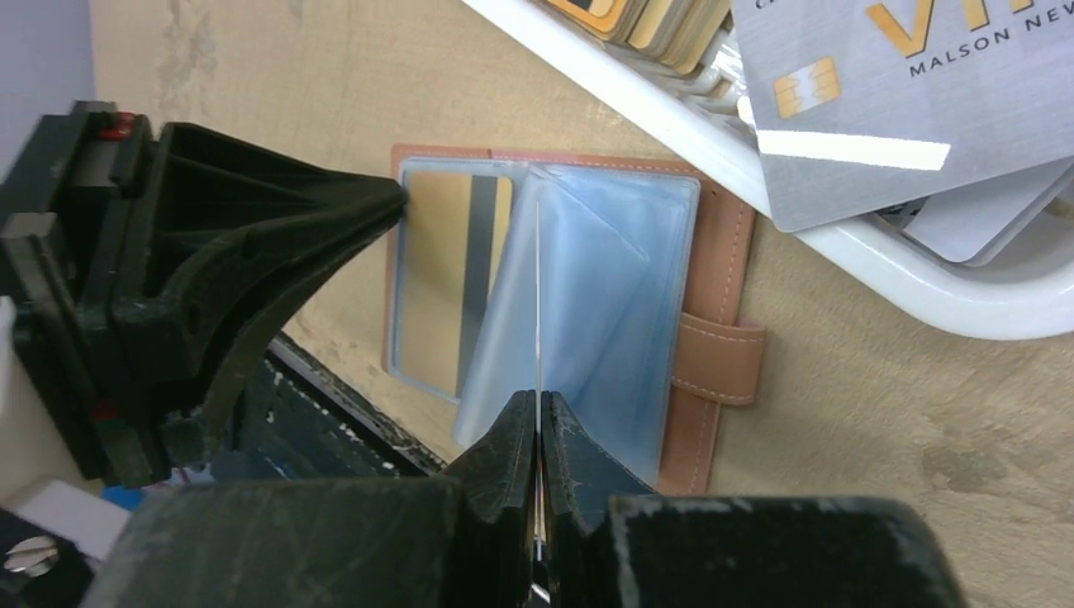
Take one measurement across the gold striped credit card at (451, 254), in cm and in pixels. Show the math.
Actual size ≈ 8.9 cm
Endpoints: (440, 393), (458, 172)
Size in the image = √((458 - 440)² + (393 - 172)²) = 222 px
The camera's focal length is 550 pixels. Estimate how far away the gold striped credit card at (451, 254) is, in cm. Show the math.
Distance = focal length × actual size / size in the image = 550 × 8.9 / 222 = 22.0 cm
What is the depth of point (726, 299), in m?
0.157
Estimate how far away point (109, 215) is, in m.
0.136
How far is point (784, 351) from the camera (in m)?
0.153
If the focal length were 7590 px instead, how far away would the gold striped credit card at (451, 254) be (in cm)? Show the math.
Distance = focal length × actual size / size in the image = 7590 × 8.9 / 222 = 304.3 cm
